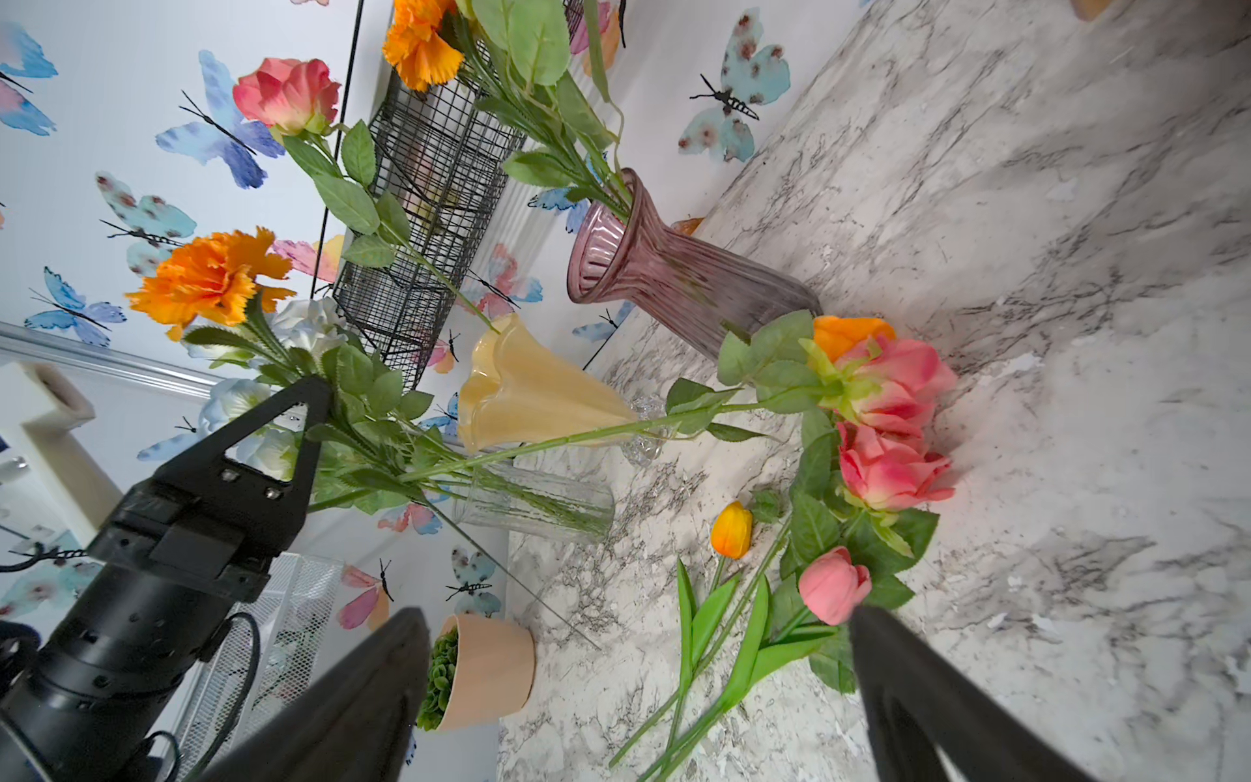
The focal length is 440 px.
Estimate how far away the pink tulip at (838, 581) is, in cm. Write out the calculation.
Real size ~ 3.8 cm
Endpoints: (811, 610), (854, 565)
Apparent size = sqrt((854 - 811)**2 + (610 - 565)**2) = 62 px
Depth = focal length * real size / apparent size = 440 * 3.8 / 62 = 27.0 cm
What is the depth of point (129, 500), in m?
0.190
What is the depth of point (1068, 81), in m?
0.290
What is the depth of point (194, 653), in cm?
21.6
